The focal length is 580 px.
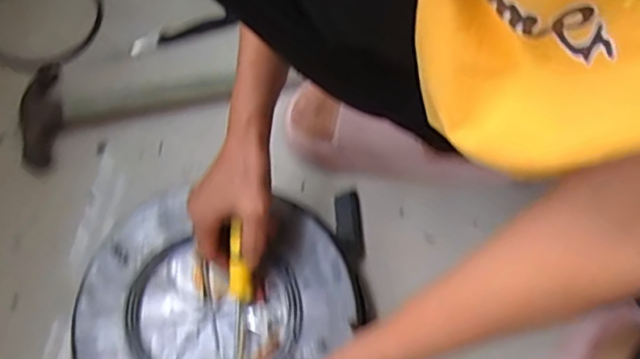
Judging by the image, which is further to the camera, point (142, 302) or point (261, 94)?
point (142, 302)

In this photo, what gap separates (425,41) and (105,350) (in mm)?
383

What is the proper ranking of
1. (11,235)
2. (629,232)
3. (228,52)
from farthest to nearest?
(228,52) → (11,235) → (629,232)

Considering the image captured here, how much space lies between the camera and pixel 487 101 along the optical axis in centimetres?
30.4

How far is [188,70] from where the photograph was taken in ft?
2.17

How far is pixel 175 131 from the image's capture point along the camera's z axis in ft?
2.08

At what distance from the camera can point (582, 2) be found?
237 millimetres

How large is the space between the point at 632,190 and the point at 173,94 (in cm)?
48.3

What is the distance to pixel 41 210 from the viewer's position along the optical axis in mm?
595

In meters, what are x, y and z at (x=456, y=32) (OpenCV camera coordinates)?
(0.064, -0.071, 0.298)

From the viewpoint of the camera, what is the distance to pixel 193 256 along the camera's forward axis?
0.54m

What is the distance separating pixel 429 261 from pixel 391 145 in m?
0.12

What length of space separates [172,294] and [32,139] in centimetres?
24.3

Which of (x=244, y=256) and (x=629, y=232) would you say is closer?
(x=629, y=232)

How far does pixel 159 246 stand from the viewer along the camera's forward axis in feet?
1.78

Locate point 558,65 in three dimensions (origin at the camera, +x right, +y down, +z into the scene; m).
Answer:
(0.101, -0.049, 0.274)

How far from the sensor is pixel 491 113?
11.93 inches

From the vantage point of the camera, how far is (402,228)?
0.62 metres

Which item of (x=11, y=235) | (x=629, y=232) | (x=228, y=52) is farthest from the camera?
(x=228, y=52)

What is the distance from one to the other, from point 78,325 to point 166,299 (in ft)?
0.28

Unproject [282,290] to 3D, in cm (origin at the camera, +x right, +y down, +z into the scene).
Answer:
(-3.6, 10.3, 53.2)

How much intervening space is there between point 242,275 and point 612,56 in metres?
0.33
